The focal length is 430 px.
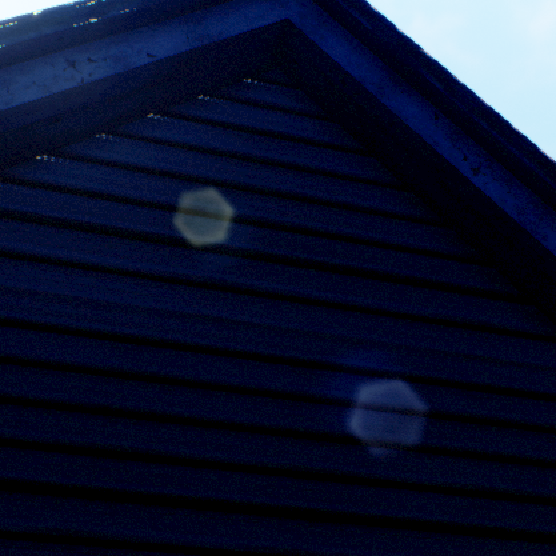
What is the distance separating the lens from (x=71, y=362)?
1.91 meters

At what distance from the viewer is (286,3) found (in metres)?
2.24

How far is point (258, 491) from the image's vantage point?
5.94ft

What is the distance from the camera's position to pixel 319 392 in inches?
79.5

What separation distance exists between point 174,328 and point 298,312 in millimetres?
615

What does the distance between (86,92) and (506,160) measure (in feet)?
6.27

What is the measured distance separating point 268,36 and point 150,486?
86.7 inches

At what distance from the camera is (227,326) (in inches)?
81.9

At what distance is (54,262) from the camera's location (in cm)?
208

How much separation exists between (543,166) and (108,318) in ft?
6.97

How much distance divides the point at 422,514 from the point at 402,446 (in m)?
0.30

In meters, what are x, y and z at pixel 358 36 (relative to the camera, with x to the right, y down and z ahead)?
(0.40, -1.20, 2.21)

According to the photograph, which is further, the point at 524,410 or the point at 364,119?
the point at 364,119

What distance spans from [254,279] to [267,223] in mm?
339

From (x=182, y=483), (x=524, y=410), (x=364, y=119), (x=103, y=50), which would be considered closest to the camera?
(x=182, y=483)

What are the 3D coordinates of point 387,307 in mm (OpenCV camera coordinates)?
(580, 160, 2248)

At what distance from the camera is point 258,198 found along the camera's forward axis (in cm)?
239

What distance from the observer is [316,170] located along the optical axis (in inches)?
99.3

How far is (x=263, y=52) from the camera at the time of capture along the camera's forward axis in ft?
8.53

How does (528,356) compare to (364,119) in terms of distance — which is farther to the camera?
(364,119)

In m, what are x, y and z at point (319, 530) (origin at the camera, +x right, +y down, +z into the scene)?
(0.18, 1.10, 1.79)

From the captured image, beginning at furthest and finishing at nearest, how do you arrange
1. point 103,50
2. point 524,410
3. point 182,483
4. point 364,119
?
point 364,119 → point 524,410 → point 103,50 → point 182,483
